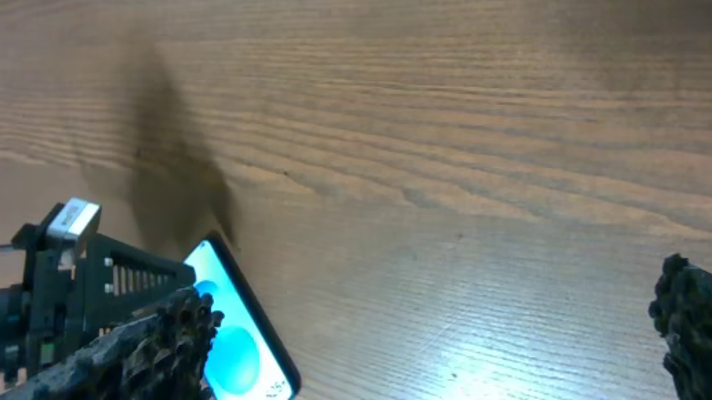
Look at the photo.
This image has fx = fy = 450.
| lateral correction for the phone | left |
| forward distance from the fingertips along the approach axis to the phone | 18 cm |
